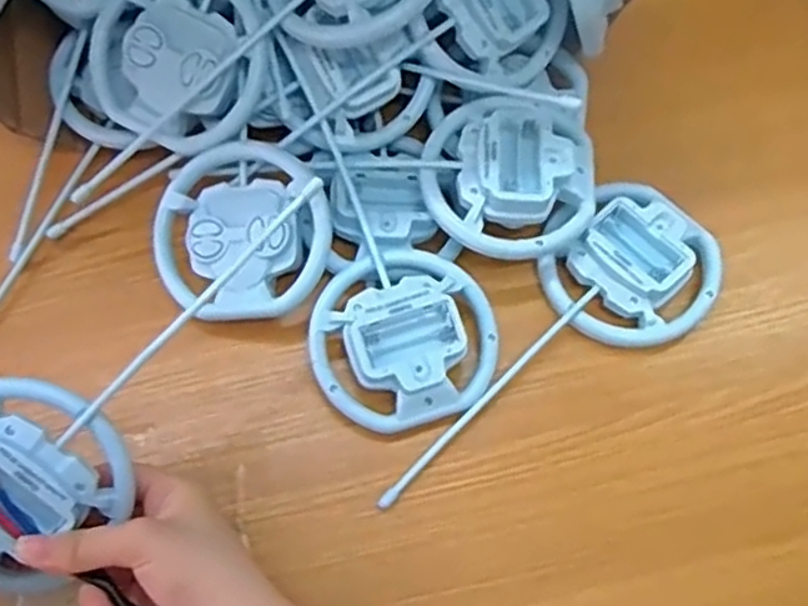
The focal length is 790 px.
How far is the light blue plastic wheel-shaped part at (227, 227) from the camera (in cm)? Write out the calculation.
Edge pixels: (152, 230), (333, 230)
Real size: about 10.3 cm
Size in the image = 333 - 152 = 181 px
Depth = focal length * real size / size in the image = 790 * 10.3 / 181 = 45.0 cm
